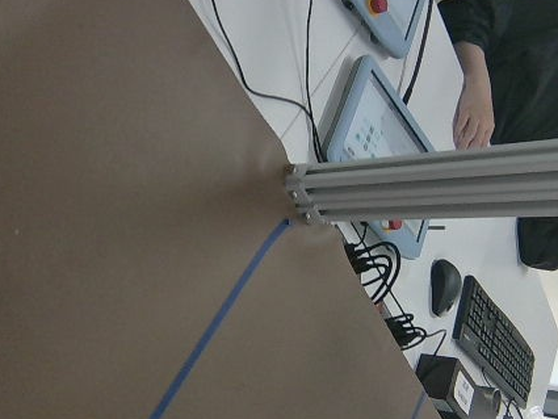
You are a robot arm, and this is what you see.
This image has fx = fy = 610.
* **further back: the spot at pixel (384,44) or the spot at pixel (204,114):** The spot at pixel (384,44).
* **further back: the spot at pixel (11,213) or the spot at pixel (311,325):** The spot at pixel (311,325).
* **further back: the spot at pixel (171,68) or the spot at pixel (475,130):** The spot at pixel (475,130).
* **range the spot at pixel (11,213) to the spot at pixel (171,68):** 20 centimeters.
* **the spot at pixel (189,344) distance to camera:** 54 centimeters.
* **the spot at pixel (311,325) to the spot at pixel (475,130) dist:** 72 centimeters.
